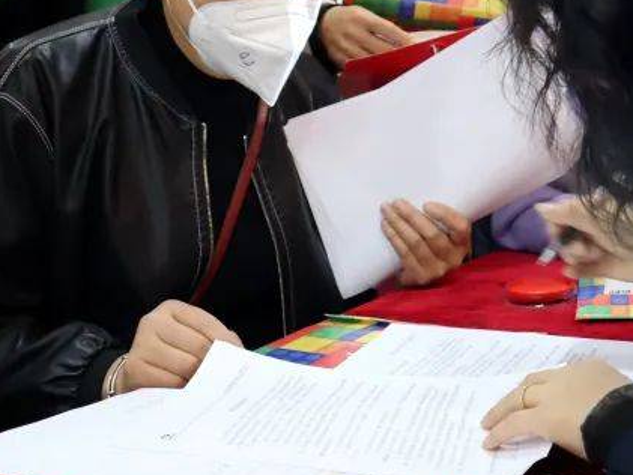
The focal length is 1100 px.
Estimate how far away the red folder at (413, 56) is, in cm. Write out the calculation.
Opposite edges: (340, 72), (475, 29)
True size ~ 17.3 cm
Size in pixels = sqrt((475 - 340)**2 + (72 - 29)**2) = 142 px
Depth = focal length * true size / size in pixels = 1100 * 17.3 / 142 = 134.0 cm
